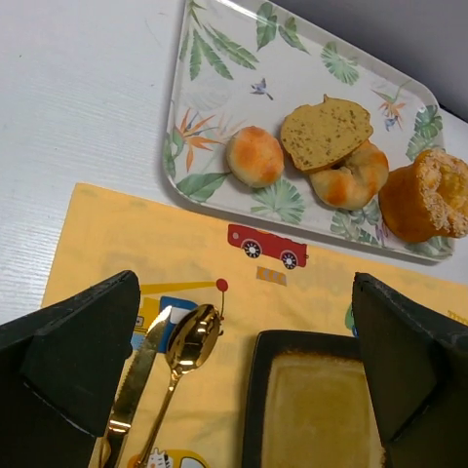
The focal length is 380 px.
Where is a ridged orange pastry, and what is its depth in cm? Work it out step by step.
Location: (428, 200)
Edge pixels: (415, 161), (441, 235)
Apparent size = √((441 − 415)² + (235 − 161)²) = 78 px
True size ≈ 10.0 cm
Depth = focal length × true size / apparent size = 380 × 10.0 / 78 = 48.7 cm
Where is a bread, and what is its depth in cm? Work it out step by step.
Location: (320, 134)
Edge pixels: (289, 152), (362, 107)
Apparent size = √((362 − 289)² + (152 − 107)²) = 86 px
True size ≈ 10.7 cm
Depth = focal length × true size / apparent size = 380 × 10.7 / 86 = 47.3 cm
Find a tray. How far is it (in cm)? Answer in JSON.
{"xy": [253, 62], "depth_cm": 48.1}
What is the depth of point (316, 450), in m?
0.392
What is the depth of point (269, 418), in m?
0.372
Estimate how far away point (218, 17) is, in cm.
47.4
